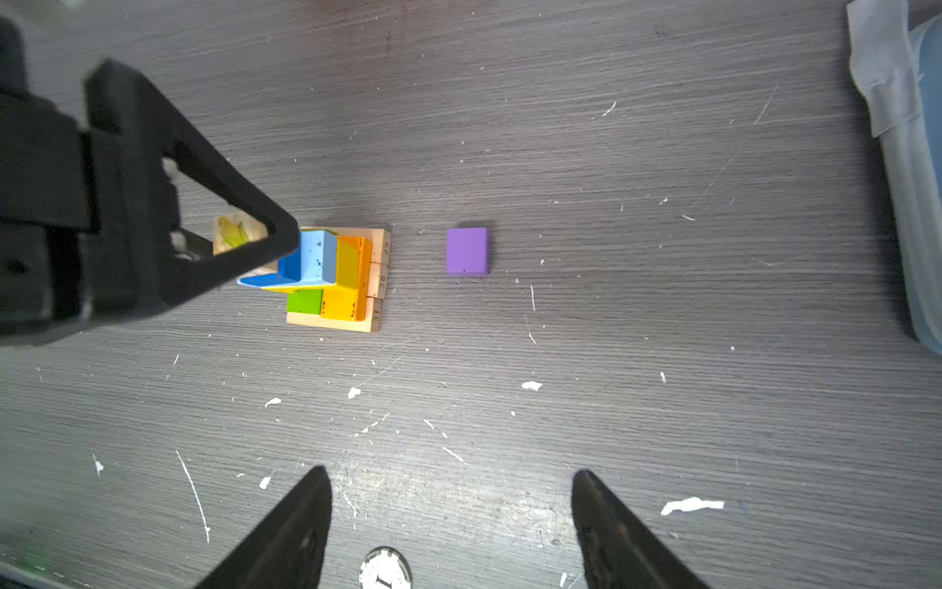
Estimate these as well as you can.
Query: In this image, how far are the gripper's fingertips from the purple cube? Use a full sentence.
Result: Distance from the claw tips to the purple cube is estimated at 6.4 inches.
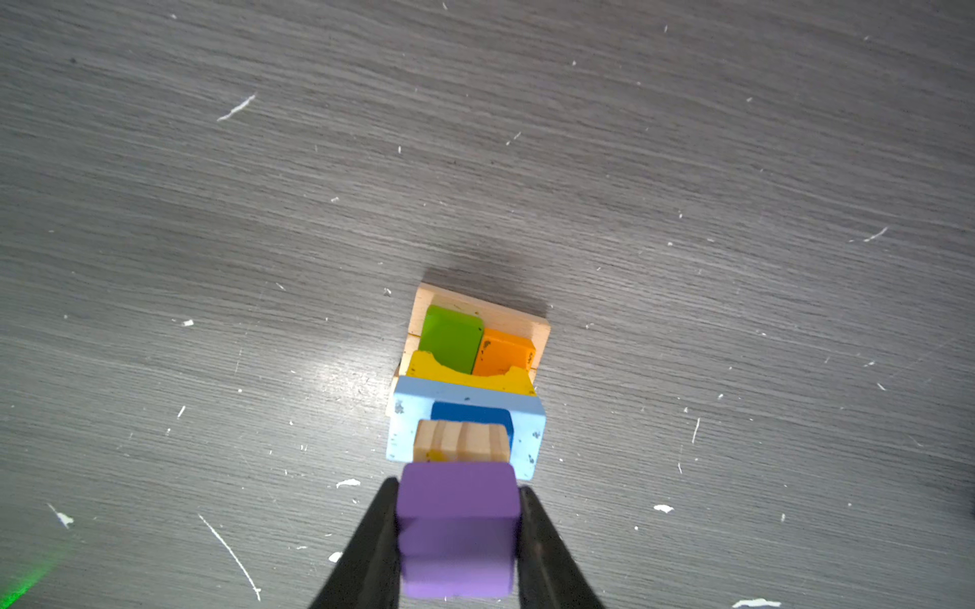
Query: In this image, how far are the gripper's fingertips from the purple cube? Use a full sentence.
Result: Distance from the claw tips to the purple cube is estimated at 0.7 inches.
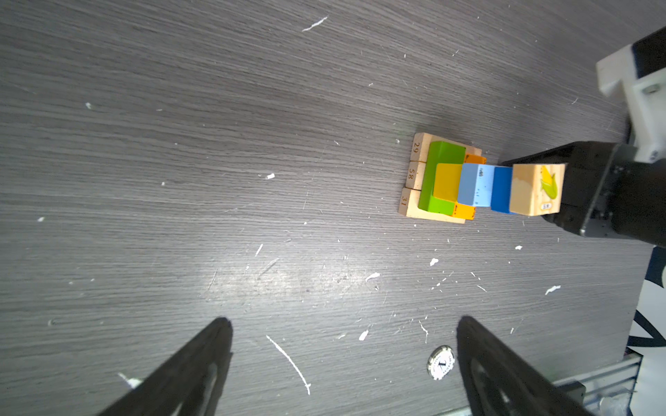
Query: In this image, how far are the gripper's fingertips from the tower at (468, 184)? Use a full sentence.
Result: Distance from the claw tips to the tower at (468, 184) is estimated at 5.4 inches.
